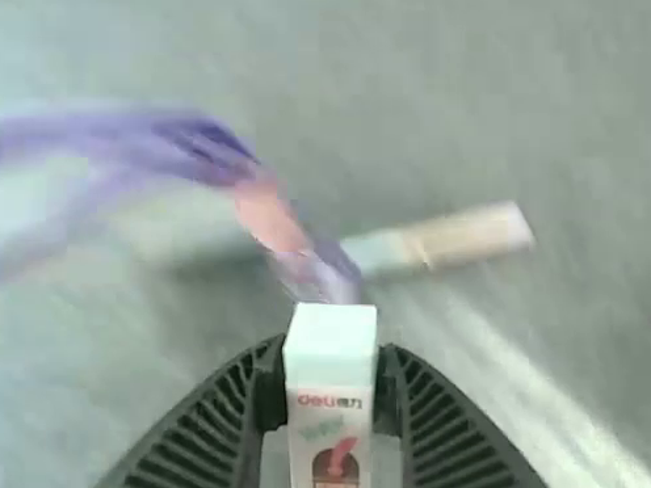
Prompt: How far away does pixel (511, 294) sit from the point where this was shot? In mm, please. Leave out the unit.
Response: 341

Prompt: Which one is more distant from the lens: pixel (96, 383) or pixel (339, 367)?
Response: pixel (96, 383)

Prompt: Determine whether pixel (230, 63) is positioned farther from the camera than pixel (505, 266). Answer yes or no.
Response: yes

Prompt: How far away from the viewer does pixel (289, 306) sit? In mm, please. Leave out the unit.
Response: 360

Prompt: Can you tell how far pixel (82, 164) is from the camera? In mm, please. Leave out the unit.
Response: 422

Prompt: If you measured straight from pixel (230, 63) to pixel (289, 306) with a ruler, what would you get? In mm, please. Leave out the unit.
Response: 188

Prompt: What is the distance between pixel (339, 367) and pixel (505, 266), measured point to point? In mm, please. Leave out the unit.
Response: 254

